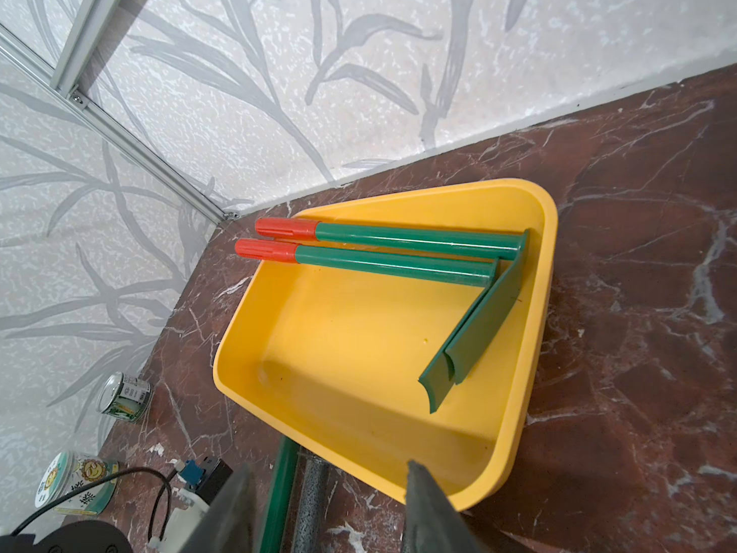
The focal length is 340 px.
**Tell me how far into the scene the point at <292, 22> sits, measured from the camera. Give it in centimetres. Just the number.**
43.2

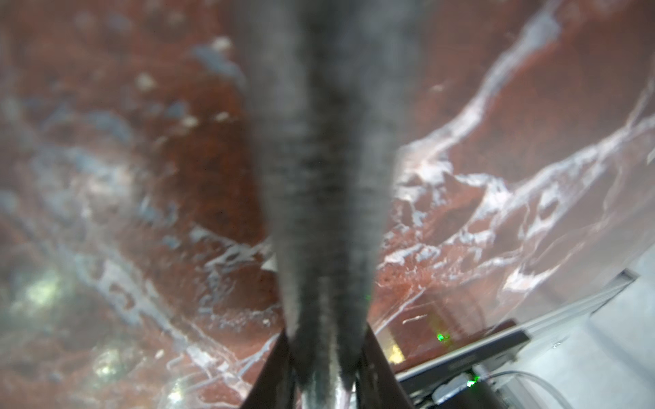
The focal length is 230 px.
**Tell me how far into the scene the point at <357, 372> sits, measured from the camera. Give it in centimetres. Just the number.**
6.8

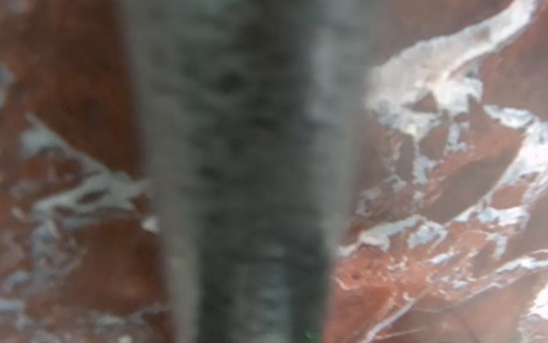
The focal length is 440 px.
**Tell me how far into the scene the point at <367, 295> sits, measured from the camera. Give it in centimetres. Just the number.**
11.9

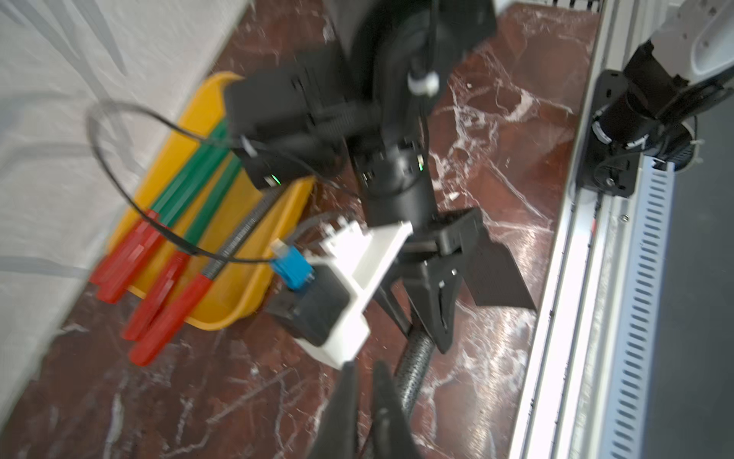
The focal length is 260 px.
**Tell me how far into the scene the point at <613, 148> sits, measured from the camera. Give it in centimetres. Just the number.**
37.7

